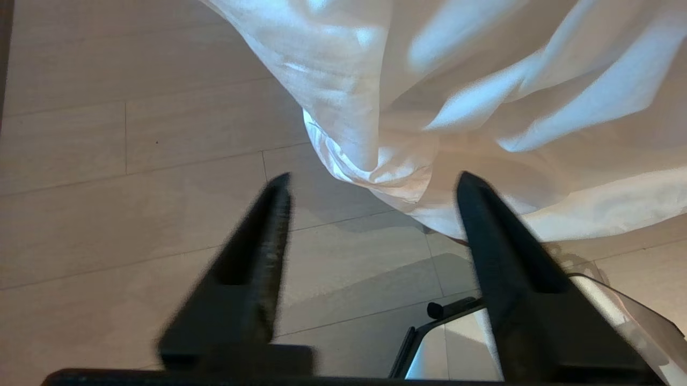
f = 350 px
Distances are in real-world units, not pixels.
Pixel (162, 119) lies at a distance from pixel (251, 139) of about 8 inches.
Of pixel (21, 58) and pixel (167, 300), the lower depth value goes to pixel (167, 300).
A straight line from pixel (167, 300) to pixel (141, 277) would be 3 inches long.
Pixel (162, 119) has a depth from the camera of 31 inches.
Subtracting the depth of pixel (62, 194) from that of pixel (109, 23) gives 6 inches.
